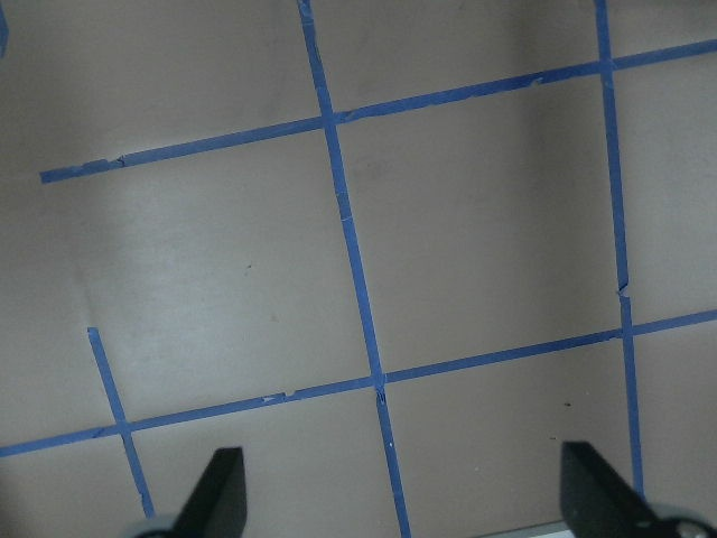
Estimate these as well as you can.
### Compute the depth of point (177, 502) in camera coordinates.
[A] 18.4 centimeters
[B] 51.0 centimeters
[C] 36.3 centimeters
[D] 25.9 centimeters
B

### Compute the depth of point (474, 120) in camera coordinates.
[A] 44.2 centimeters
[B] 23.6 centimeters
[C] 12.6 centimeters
A

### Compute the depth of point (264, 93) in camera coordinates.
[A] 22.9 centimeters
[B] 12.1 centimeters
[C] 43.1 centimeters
C

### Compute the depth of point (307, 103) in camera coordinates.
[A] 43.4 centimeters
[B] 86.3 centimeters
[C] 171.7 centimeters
A

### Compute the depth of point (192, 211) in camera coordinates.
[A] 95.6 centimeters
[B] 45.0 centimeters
B

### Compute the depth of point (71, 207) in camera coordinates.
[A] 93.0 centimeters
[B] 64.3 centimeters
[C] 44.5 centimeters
C

